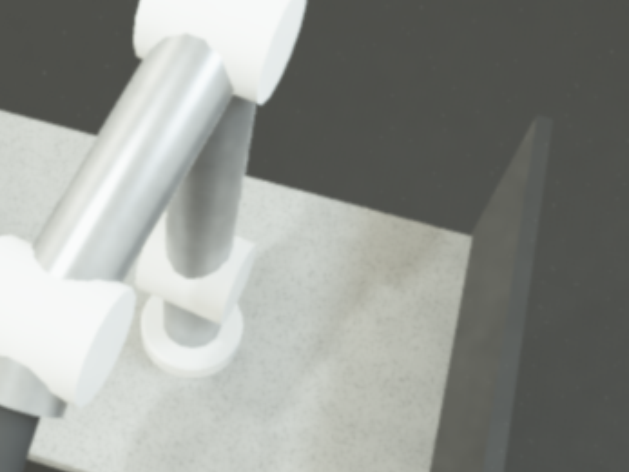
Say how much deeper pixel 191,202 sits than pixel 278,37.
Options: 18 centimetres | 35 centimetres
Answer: 18 centimetres
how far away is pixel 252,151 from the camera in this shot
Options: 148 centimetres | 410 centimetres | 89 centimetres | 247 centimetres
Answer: 247 centimetres
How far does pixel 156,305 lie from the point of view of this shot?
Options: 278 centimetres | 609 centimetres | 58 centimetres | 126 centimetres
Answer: 126 centimetres
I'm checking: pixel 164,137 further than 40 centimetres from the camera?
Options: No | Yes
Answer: Yes
